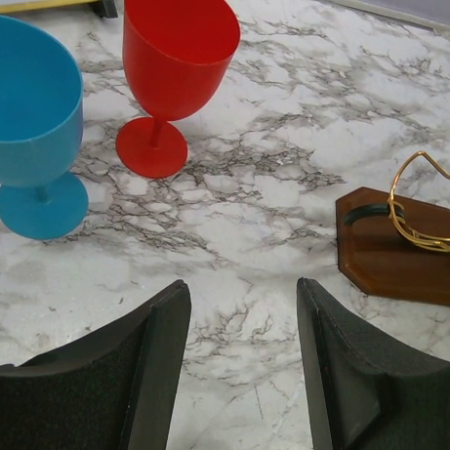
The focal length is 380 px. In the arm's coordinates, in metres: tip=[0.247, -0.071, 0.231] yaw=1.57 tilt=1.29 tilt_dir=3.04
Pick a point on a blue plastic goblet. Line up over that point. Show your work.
Blue plastic goblet: at (14, 80)
Where the gripper would land: (165, 351)
Offset right in the image ≈ -0.128 m
Offset up in the image ≈ 0.151 m
Image right, in the arm's axes = (cos(yaw), sin(yaw)) = (cos(1.57), sin(1.57)) = (0.001, 1.000)
Image up, in the arm's axes = (-sin(yaw), cos(yaw)) = (-1.000, 0.001)
Move = offset right × image right + offset up × image up = -0.128 × (0.001, 1.000) + 0.151 × (-1.000, 0.001) = (-0.151, -0.128) m
New position = tip + move = (0.247, -0.071) + (-0.151, -0.128) = (0.096, -0.199) m
Distance to move = √((-0.151)² + (-0.128)²) = 0.198 m
Lined up to begin with (within 0.02 m)? 0.198 ≥ 0.02, so no
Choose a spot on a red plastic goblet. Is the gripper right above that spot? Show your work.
Red plastic goblet: at (181, 44)
Where the gripper would land: (165, 351)
Offset right in the image ≈ -0.025 m, ignoring height (the point only appears right of the landing spot because of the viewpoint)
Offset up in the image ≈ 0.230 m
Image right, in the arm's axes = (cos(yaw), sin(yaw)) = (cos(1.57), sin(1.57)) = (0.001, 1.000)
Image up, in the arm's axes = (-sin(yaw), cos(yaw)) = (-1.000, 0.001)
Move = offset right × image right + offset up × image up = -0.025 × (0.001, 1.000) + 0.230 × (-1.000, 0.001) = (-0.230, -0.025) m
New position = tip + move = (0.247, -0.071) + (-0.230, -0.025) = (0.017, -0.096) m
Distance to move = √((-0.230)² + (-0.025)²) = 0.231 m
Lined up (within 0.02 m)? 0.231 ≥ 0.02, so no
